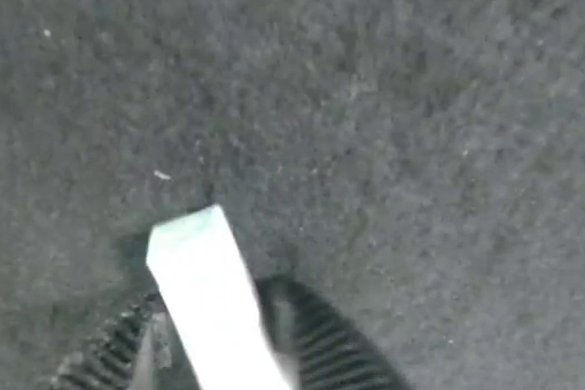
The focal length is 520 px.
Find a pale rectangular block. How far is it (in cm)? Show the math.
Pixel: (216, 330)
Edge pixels: (185, 352), (262, 320)
Size in pixels = √((262 − 185)² + (352 − 320)²) = 83 px
True size ≈ 1.8 cm
Distance = focal length × true size / size in pixels = 520 × 1.8 / 83 = 11.3 cm
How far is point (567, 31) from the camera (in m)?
0.105
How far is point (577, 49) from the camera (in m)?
0.107
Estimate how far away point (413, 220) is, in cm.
12.1
